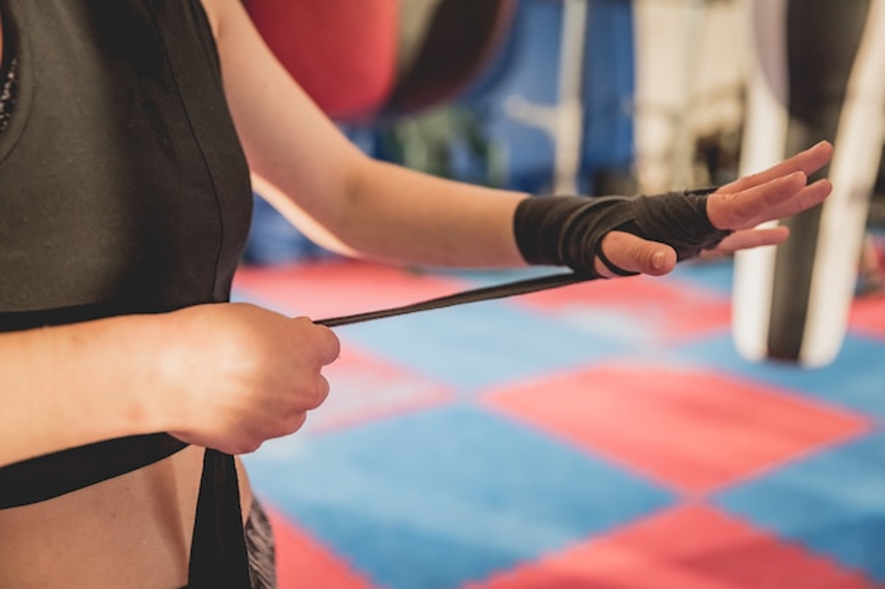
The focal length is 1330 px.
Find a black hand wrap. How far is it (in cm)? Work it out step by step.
Pixel: (607, 215)
Edge pixels: (516, 232), (728, 232)
Size in the image = 728 - 516 = 212 px
Actual size ≈ 16.0 cm
Depth = focal length · actual size / size in the image = 1330 · 16.0 / 212 = 100.4 cm
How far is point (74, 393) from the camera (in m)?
0.759
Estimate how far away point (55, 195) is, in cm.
83.6
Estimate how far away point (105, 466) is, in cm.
88.0
